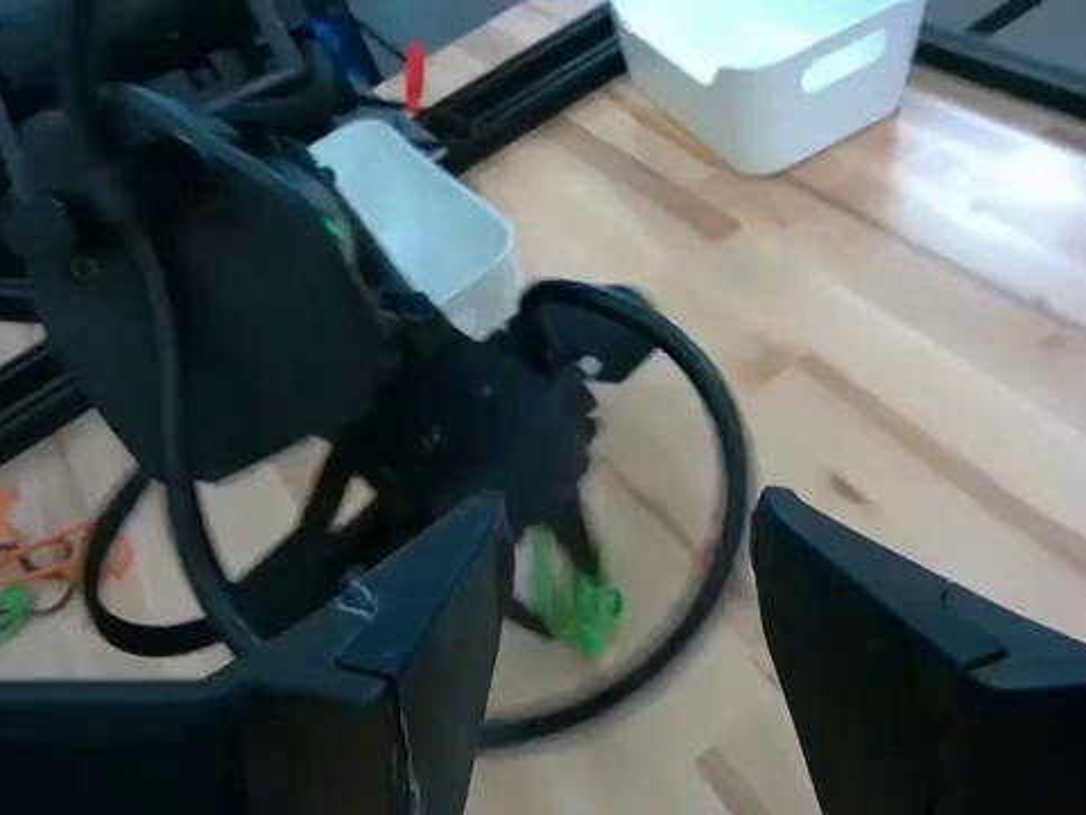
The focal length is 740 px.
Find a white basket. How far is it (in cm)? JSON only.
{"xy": [774, 71], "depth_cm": 40.7}
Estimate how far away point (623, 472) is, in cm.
36.5
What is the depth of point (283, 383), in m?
0.15
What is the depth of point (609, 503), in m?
0.36
